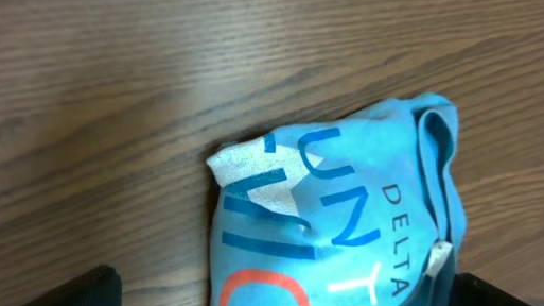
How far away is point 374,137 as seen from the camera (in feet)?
0.73

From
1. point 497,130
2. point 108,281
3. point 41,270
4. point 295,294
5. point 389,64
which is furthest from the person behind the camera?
point 497,130

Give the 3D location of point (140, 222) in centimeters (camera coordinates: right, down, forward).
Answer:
(-8.6, 4.6, 22.8)

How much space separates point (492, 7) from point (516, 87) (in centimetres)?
7.4

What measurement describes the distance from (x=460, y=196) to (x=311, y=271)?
185 millimetres

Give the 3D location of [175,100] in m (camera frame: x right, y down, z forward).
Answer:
(-0.061, -0.033, 0.221)

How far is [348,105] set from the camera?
255mm

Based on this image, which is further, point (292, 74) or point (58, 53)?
point (292, 74)

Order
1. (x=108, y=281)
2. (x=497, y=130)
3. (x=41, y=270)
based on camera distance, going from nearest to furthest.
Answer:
(x=108, y=281) < (x=41, y=270) < (x=497, y=130)

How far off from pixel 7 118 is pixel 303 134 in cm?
16.8

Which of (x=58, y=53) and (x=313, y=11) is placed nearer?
(x=58, y=53)

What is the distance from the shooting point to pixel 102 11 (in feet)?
0.66

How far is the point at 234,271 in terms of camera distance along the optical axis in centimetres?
19.7

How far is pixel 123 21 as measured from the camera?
20.6 cm

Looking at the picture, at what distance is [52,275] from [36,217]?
3.9cm

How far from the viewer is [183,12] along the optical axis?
0.702ft

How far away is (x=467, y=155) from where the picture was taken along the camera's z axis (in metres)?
0.29

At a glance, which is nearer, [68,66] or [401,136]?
[68,66]

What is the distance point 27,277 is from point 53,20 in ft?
0.51

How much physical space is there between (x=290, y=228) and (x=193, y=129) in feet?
0.30

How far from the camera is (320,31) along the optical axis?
23.9 cm

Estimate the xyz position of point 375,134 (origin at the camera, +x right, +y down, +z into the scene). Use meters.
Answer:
(0.068, -0.012, 0.224)

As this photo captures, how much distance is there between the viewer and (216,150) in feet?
0.72
